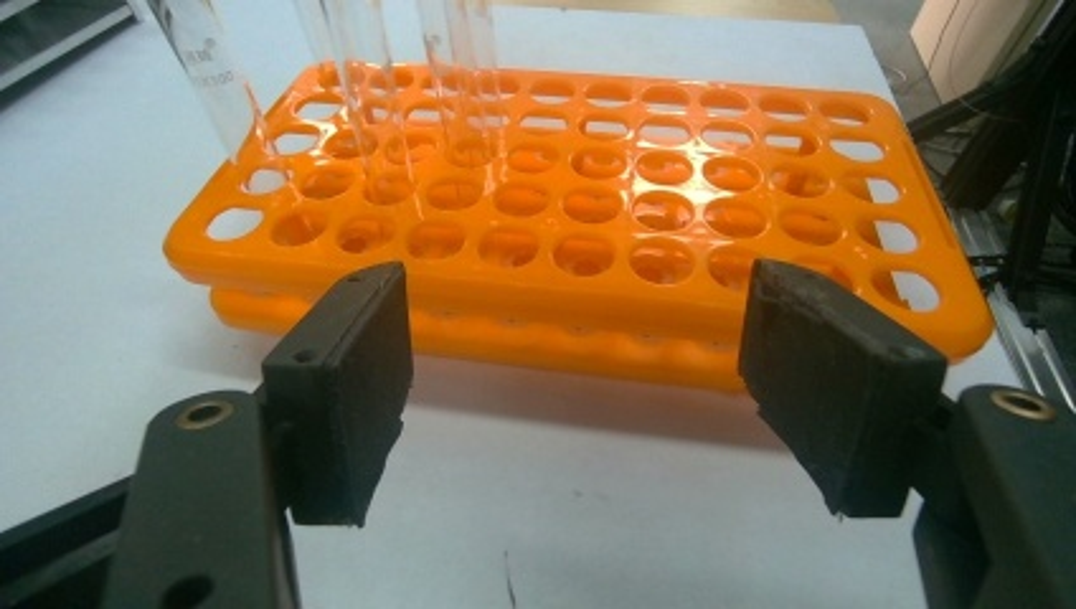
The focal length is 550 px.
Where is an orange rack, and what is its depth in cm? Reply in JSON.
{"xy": [577, 247], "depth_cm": 16.6}
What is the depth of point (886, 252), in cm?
16.0
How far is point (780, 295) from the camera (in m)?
0.09
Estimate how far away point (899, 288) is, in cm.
15.9
